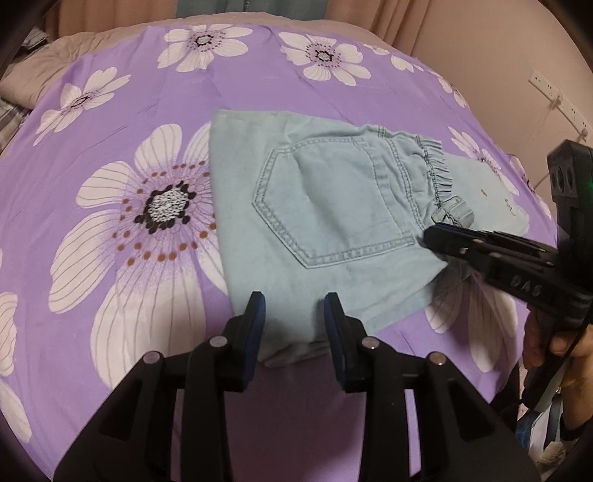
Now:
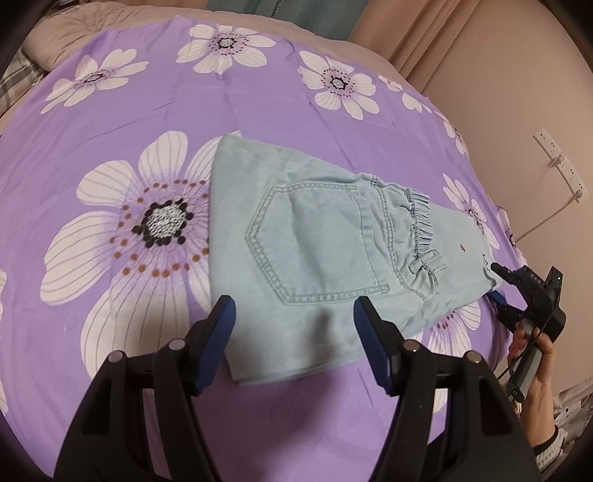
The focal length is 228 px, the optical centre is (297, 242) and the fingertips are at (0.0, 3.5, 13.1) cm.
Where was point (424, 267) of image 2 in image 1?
[447, 216]
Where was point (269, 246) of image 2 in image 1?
[279, 208]
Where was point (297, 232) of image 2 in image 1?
[308, 190]
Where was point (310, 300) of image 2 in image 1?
[334, 260]
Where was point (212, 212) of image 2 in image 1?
[214, 186]
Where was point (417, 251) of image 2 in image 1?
[438, 198]
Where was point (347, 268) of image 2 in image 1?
[368, 221]
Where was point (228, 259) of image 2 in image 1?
[238, 230]
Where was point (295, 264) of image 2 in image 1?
[312, 224]
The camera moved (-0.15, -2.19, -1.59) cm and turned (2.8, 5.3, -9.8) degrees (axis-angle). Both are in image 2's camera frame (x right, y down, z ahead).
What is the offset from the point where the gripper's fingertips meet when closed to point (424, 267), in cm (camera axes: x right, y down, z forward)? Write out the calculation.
Same point in image 1: (447, 216)
Lens distortion: too large to triangulate
Estimated depth ≈ 20.5 cm
Right of the camera ≈ 12.9 cm
Down from the camera ≈ 2.5 cm
Offset = (right, down, depth) − fingertips = (12.9, 2.5, 20.5) − (0.0, 3.5, 13.1) = (12.9, -1.0, 7.4) cm
Between the fingers? no
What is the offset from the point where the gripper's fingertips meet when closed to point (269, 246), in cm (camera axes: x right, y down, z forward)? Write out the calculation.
Same point in image 1: (279, 208)
Lens distortion: small
With the camera's turn undone = (279, 208) rotated by (-2.8, -5.3, 9.8) degrees = (263, 215)
Disparity in y = 215 − 246 = -31 px
Pixels from centre = 215 − 242 = -27 px
Depth = (focal length × move down − pixels from centre × move ahead) / disparity = (228 × (-2.19) − (-27) × (-1.59)) / (-31) = (-499.32 − 42.93) / (-31) = -542.25 / (-31) = 17.5 cm
Right of the camera = (x − centre x) × depth / focal length = (269 − 297) × 17.5 / 228 = -2.1 cm
Down from the camera = (y − centre y) × depth / focal length = (246 − 242) × 17.5 / 228 = 0.3 cm
Offset = (right, down, depth) − fingertips = (-2.1, 0.3, 17.5) − (0.0, 3.5, 13.1) = (-2.1, -3.2, 4.4) cm
Between the fingers? no
